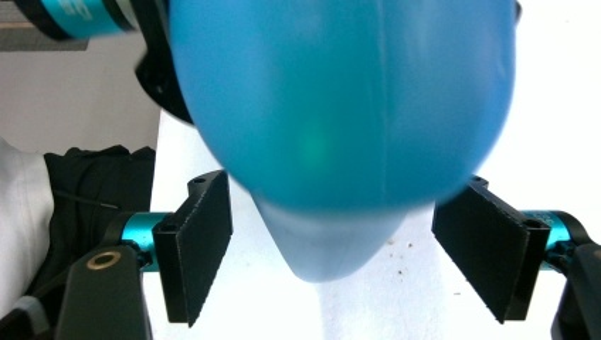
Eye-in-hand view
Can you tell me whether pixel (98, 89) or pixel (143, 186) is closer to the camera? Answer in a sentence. Pixel (143, 186) is closer to the camera.
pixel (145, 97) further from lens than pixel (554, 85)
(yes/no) Yes
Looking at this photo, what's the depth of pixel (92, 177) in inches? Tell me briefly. Close to 14.4 inches.
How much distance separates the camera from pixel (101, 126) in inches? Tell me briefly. Somewhere near 40.2 inches.
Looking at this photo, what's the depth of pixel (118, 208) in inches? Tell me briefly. Somewhere near 13.9 inches.
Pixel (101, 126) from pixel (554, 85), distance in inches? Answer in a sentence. They're about 45.8 inches apart.
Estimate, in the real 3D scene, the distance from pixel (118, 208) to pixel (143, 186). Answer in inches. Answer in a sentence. I'd say 1.5 inches.
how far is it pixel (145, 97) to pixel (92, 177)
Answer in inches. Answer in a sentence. They're about 31.4 inches apart.
